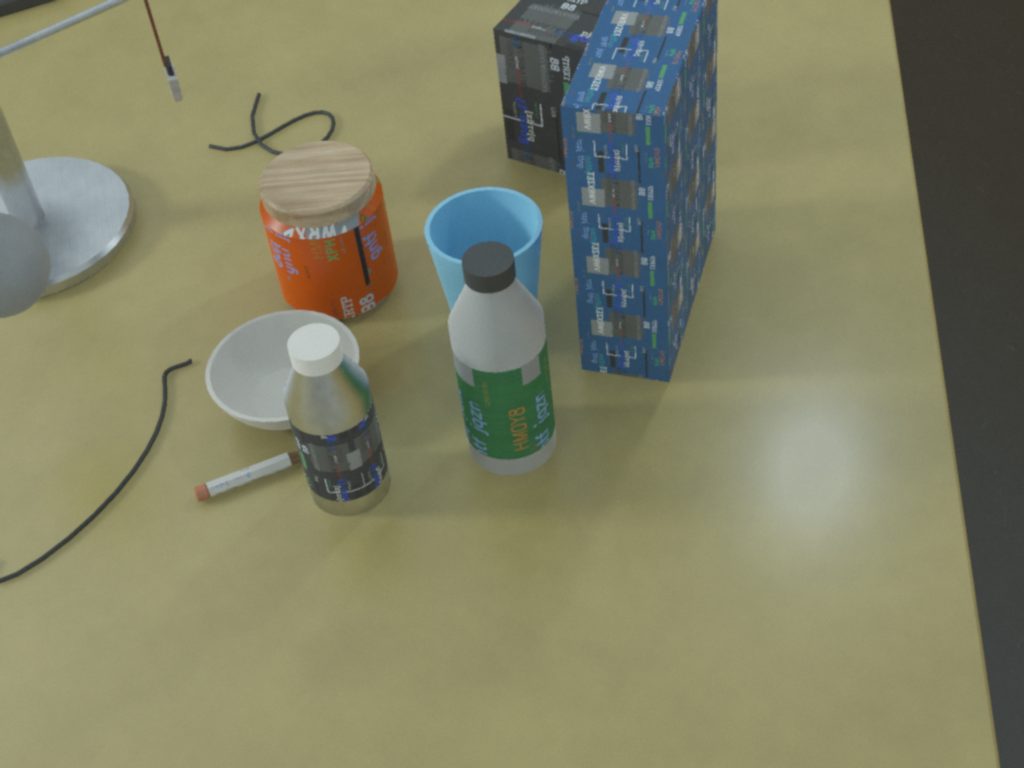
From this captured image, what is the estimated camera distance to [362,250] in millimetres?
1022

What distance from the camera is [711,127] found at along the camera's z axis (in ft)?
3.299

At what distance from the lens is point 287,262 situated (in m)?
1.027

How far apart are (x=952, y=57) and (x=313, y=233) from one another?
80.20 inches

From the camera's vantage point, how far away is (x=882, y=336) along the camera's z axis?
1.005 m

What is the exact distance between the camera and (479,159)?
3.848ft

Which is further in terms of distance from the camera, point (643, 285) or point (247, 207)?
point (247, 207)

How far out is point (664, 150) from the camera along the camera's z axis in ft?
2.803

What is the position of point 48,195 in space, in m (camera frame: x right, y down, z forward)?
(-0.357, -0.145, 1.167)

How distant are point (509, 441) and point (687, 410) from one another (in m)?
0.125

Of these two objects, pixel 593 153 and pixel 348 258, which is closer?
pixel 593 153

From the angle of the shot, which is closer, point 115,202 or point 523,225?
point 523,225

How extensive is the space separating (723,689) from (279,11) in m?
0.782

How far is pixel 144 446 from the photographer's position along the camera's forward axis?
996 millimetres

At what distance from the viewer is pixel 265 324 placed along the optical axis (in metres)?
1.024

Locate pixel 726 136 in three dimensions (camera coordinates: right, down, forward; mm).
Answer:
(165, -190, 1165)

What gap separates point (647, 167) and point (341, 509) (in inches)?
11.04
